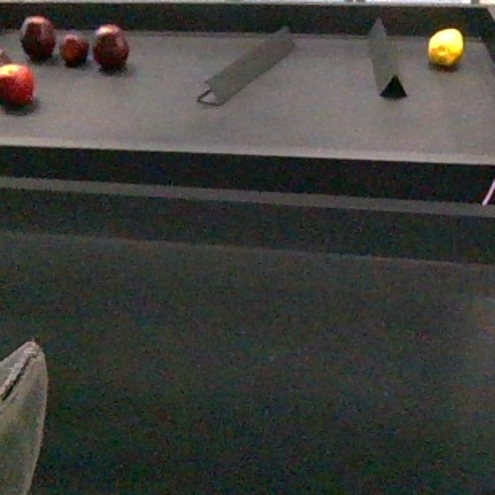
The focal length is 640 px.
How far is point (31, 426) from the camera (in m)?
0.09
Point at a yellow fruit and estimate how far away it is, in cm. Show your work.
Pixel: (447, 47)
Edges: (445, 29), (445, 70)
Apparent size = 70 − 29 = 41 px
True size ≈ 8.0 cm
Depth = focal length × true size / apparent size = 640 × 8.0 / 41 = 124.9 cm
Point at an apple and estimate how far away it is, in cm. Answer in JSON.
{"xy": [13, 84], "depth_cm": 117.7}
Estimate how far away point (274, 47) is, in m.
1.38
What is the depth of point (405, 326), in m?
0.69
